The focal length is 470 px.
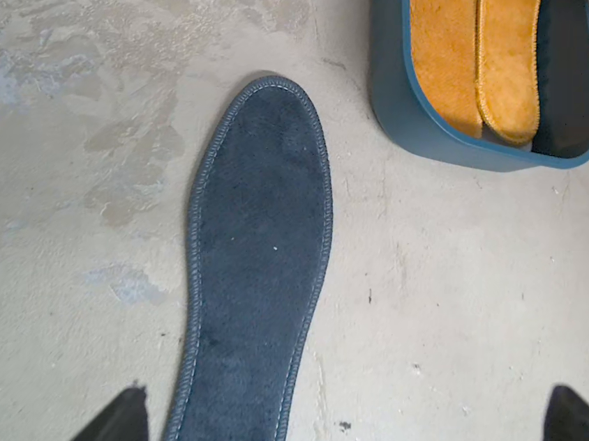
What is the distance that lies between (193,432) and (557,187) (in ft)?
0.991

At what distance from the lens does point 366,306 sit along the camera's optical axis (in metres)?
0.288

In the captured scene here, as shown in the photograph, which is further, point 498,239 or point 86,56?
point 498,239

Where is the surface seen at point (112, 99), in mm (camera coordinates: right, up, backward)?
(-96, 62, -258)

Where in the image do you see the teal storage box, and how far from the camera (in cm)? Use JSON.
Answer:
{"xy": [389, 83], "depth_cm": 27.5}

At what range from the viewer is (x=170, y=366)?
0.828 feet

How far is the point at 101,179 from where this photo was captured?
25.2 centimetres

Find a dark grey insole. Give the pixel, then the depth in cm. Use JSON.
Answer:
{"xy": [252, 243], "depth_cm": 26.6}

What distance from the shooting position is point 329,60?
0.303m

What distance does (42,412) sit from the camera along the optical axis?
23.4 cm

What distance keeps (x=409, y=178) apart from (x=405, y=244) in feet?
0.137

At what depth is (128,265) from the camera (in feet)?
0.824

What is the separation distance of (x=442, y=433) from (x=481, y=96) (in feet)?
0.675

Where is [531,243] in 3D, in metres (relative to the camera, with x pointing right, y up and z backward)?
(0.177, -0.016, -0.336)

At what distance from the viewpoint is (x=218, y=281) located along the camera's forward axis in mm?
259

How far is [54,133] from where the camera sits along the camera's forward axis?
24.7 centimetres

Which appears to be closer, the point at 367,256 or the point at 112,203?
the point at 112,203

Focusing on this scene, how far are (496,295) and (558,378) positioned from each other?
7.1 centimetres
